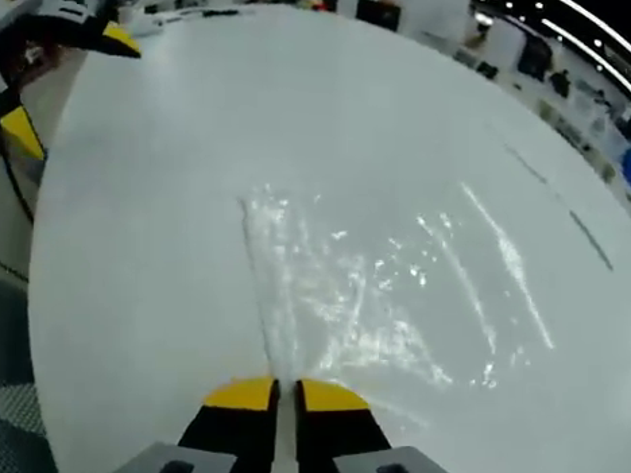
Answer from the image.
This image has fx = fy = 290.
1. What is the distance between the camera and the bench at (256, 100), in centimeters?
29cm
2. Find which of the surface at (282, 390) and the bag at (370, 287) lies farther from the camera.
The bag at (370, 287)
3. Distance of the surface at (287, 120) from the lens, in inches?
10in
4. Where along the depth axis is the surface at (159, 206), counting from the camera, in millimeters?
170mm
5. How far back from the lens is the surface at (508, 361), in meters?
0.14m
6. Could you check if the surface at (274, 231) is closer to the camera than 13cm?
No
